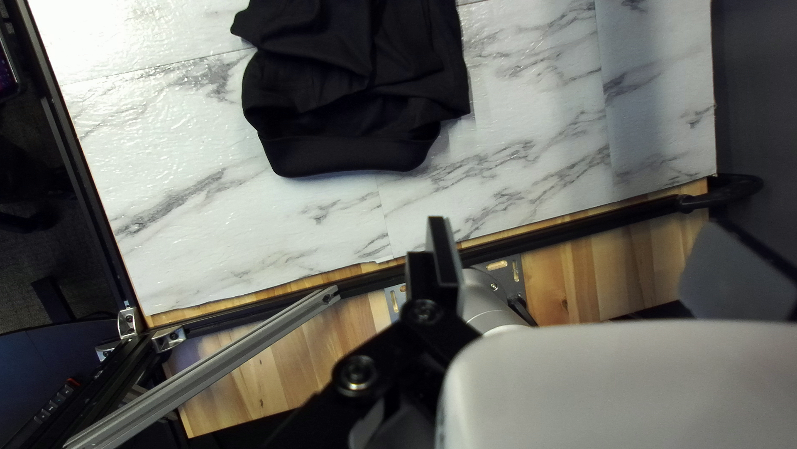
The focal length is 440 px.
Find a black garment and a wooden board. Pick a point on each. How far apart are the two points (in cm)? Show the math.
Black garment: pixel (355, 75), depth ≈ 48.0 cm
Wooden board: pixel (599, 276), depth ≈ 61.1 cm
Gap across the image ≈ 40.5 cm
Depth gap = 61.1 - 48.0 = 13.1 cm
Total distance = √(gap across the image² + depth gap²) = √(40.5² + 13.1²) = 42.6 cm
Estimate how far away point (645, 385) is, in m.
0.066
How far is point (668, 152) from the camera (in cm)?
58.8
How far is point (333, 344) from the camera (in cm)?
57.2
